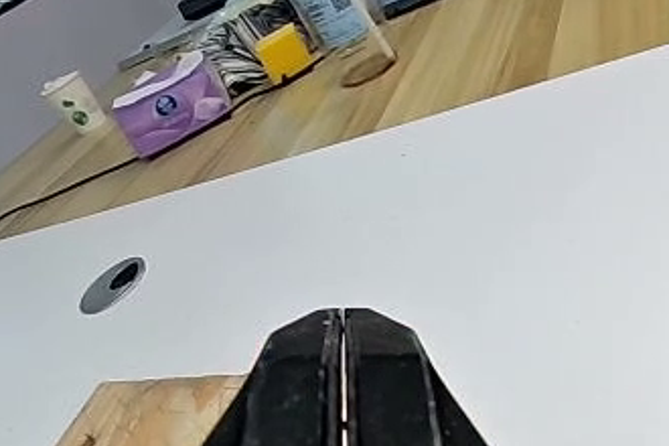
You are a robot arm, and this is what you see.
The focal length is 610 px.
Q: Quick question, how long is the tissue box at (x=173, y=104)?
a. 12.8 cm
b. 7.3 cm
c. 22.6 cm
A: a
Q: Could you tell me the width of the tissue box at (x=173, y=104)?
a. 2.3 cm
b. 4.4 cm
c. 16.4 cm
d. 8.5 cm
A: d
